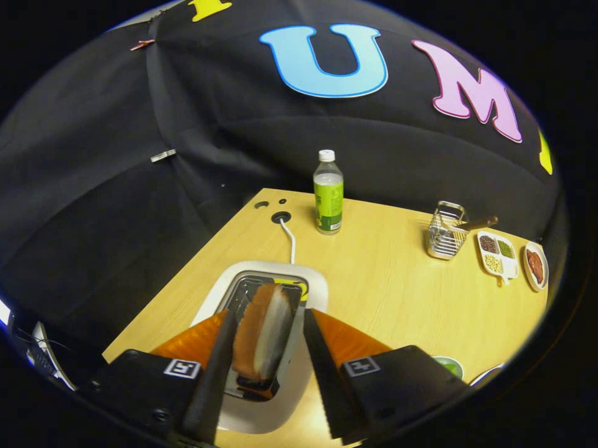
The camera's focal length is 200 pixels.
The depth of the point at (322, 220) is 453 millimetres.
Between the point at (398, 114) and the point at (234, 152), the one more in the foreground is the point at (398, 114).
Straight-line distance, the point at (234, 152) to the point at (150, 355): 713 millimetres.
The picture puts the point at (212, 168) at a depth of 707 millimetres.
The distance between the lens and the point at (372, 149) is 492 millimetres.
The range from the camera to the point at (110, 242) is 497 millimetres.
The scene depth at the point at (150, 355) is 53 millimetres.
